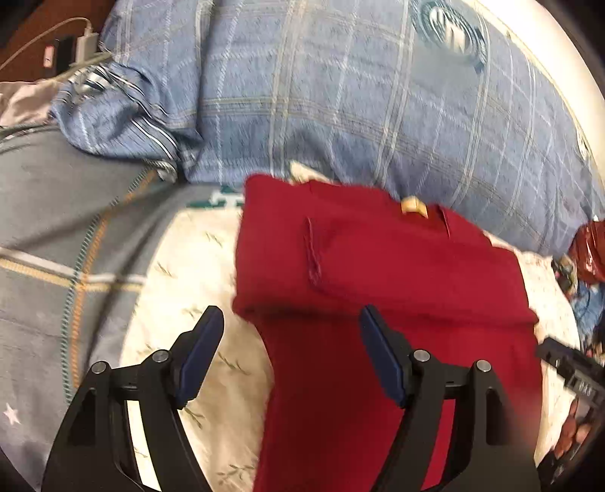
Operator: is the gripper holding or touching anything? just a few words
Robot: doesn't look like it's holding anything
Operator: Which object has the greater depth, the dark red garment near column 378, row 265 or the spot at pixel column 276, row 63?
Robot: spot at pixel column 276, row 63
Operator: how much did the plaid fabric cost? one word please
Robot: unknown
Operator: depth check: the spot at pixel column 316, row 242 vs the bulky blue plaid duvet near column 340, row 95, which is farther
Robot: bulky blue plaid duvet near column 340, row 95
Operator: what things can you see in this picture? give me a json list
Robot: ["dark red cloth", "blue plaid fabric", "grey striped fabric", "cream patterned fabric", "black gripper fingers", "white cable"]
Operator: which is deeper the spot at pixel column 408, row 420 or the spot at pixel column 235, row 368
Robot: spot at pixel column 235, row 368
